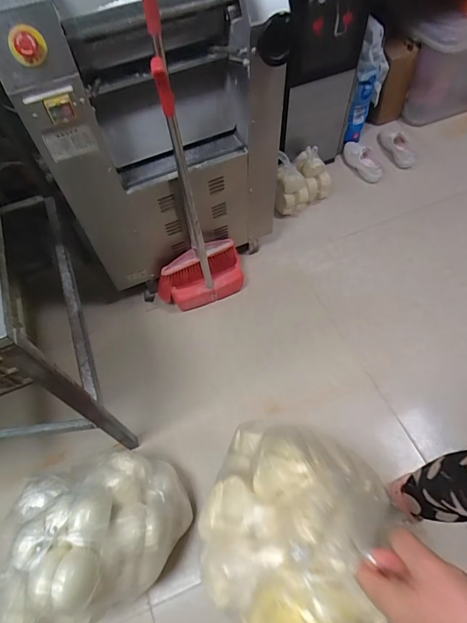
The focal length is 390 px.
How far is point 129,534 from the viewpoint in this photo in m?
0.81

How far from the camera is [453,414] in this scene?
1117mm

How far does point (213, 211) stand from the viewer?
1186 mm

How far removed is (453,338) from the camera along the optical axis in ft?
4.09

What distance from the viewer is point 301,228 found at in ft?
4.83

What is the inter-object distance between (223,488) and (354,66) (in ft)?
4.57

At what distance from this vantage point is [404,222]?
1.49m

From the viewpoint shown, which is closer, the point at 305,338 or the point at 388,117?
the point at 305,338

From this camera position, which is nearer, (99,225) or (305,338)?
(99,225)

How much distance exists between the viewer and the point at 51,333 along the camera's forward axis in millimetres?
1325

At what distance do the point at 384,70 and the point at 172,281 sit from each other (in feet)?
3.73

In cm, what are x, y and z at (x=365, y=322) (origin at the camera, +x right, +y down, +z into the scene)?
(44.8, 3.6, 131.7)

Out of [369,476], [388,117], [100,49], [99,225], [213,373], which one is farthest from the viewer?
[388,117]

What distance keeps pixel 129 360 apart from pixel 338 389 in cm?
65.7

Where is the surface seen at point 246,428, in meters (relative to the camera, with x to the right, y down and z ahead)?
(0.023, 0.204, 0.677)

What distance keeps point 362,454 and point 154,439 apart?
0.59 meters

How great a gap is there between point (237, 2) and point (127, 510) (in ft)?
3.63

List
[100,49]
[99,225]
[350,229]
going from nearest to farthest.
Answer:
[100,49], [99,225], [350,229]

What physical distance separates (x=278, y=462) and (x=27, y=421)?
3.716ft

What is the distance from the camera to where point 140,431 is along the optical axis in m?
1.12

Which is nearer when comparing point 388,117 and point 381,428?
point 381,428

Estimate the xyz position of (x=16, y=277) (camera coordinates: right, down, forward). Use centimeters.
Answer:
(-74.2, -11.8, 132.1)

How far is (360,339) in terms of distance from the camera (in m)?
1.28
